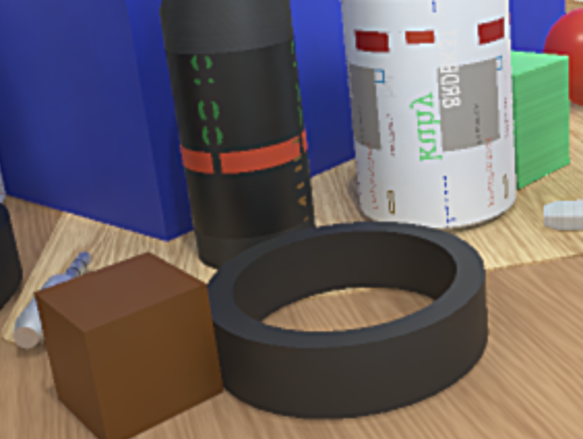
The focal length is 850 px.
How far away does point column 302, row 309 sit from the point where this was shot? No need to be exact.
33 centimetres
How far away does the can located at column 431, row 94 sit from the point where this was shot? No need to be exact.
35 centimetres
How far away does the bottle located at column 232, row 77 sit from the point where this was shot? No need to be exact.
33 centimetres
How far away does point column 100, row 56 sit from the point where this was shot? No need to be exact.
39 centimetres
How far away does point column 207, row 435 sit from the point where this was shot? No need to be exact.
26 centimetres
